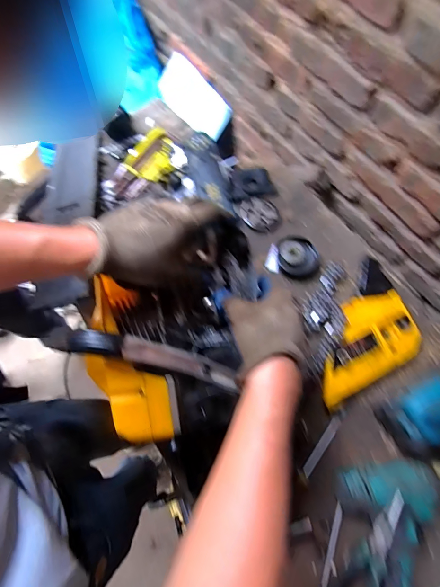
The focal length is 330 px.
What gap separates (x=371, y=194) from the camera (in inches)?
29.13

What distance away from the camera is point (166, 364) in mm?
345

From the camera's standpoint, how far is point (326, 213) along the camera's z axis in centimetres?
60.8

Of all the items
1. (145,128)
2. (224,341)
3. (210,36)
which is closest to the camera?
(224,341)

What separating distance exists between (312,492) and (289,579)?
0.349ft

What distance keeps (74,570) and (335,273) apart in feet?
1.652

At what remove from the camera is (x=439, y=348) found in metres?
0.530

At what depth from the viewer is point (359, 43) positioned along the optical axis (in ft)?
1.802

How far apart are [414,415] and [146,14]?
1283mm

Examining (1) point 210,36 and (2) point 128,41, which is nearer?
(1) point 210,36

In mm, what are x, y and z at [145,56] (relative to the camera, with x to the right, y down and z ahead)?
(-248, -783, 1096)

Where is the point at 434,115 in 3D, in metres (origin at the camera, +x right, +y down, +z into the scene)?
(0.332, -0.275, 0.513)

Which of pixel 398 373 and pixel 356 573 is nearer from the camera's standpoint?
pixel 356 573

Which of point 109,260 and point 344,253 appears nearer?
point 109,260

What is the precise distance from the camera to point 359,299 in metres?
0.527

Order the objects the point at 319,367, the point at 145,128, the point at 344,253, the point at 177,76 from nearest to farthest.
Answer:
1. the point at 319,367
2. the point at 344,253
3. the point at 145,128
4. the point at 177,76

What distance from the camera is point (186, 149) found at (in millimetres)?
698

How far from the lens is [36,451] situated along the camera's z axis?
0.424 metres

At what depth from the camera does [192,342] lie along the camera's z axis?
0.383 meters

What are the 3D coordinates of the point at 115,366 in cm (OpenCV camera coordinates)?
(-11.1, 7.7, 35.0)

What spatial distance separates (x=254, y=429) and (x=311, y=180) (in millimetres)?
665

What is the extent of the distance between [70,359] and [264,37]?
51.81 inches

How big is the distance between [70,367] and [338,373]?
1.253 m
